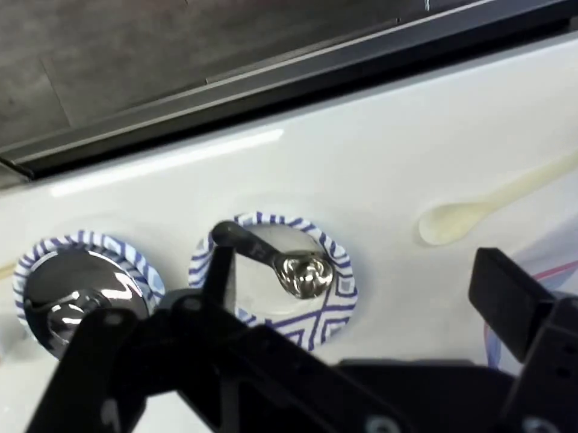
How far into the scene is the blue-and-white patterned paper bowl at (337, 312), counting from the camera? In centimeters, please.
39.8

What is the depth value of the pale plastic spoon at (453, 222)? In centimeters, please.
38.4

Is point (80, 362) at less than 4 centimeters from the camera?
no

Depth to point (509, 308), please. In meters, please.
0.138

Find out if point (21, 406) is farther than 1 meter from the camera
no

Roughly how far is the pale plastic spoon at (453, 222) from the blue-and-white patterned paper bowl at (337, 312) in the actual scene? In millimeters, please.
127

